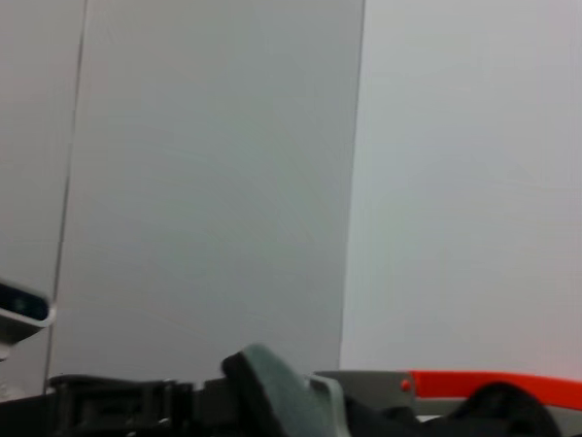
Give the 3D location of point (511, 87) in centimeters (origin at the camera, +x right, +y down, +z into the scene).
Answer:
(22.7, -13.5, 65.2)

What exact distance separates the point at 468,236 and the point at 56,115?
18.31 inches

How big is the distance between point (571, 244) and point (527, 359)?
11.1cm

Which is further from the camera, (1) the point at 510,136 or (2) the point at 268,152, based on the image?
(2) the point at 268,152

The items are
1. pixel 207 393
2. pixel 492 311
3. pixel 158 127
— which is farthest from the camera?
pixel 158 127

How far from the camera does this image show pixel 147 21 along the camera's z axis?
742 millimetres

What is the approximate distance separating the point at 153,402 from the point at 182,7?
0.605 meters

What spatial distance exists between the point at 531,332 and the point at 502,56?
29.1cm

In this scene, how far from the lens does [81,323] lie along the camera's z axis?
0.683 m

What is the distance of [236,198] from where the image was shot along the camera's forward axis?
773mm

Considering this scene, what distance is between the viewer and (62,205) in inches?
26.94

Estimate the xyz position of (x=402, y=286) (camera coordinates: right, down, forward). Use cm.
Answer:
(13.1, 8.0, 73.8)

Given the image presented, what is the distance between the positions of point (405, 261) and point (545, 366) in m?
0.217

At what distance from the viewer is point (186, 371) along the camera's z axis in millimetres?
729

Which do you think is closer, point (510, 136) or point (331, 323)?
point (510, 136)

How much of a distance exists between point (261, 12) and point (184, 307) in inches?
15.19

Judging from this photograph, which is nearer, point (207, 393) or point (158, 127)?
point (207, 393)

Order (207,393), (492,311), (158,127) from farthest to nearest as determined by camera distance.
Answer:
(158,127), (492,311), (207,393)

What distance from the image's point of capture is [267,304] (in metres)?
0.779

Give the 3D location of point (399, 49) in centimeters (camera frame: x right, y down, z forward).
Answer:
(14.0, -21.8, 81.5)

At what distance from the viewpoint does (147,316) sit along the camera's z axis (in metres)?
0.714

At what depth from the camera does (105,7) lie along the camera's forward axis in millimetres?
721

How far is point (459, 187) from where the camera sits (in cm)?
68.8
